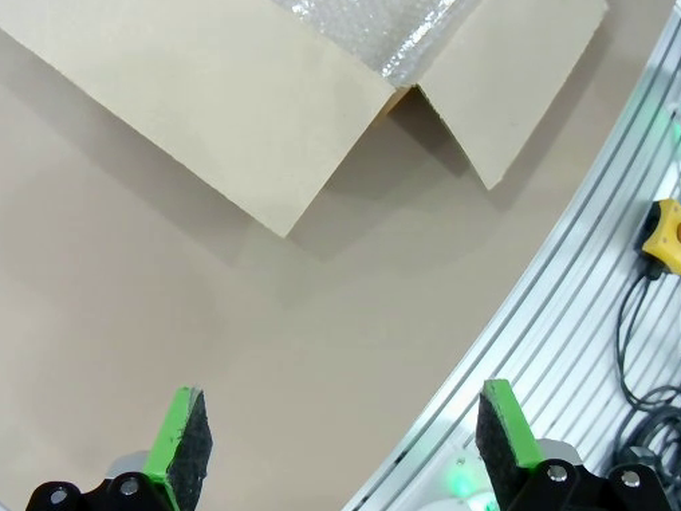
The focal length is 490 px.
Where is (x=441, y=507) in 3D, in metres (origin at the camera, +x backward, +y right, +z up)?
(-0.537, 0.125, -0.310)

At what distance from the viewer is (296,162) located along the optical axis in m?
0.320

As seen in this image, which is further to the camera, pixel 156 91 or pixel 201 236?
pixel 201 236

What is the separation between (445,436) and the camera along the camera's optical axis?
0.556 meters

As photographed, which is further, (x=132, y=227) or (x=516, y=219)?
(x=516, y=219)

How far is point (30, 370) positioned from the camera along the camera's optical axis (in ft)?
1.196

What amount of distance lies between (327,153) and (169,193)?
146 mm

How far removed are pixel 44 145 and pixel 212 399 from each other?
10.37 inches

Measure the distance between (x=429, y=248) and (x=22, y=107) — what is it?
384 millimetres

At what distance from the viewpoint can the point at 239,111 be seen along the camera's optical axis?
312mm

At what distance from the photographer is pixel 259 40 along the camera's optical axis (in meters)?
0.293

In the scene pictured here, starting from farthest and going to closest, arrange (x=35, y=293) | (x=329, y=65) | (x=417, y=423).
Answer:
(x=417, y=423), (x=35, y=293), (x=329, y=65)

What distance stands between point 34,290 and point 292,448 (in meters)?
0.264

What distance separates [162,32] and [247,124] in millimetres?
91

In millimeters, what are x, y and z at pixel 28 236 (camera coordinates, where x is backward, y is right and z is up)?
(-362, -270, 17)

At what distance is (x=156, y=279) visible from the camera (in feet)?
1.238

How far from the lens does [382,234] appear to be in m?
0.399

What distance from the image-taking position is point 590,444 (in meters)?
0.587

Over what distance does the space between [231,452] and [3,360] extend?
227 millimetres

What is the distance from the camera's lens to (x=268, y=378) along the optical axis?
0.390 metres

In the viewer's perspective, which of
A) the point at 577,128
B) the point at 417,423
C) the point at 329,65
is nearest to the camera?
the point at 329,65

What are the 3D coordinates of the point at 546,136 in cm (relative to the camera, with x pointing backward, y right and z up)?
(-41.6, 19.1, 11.1)
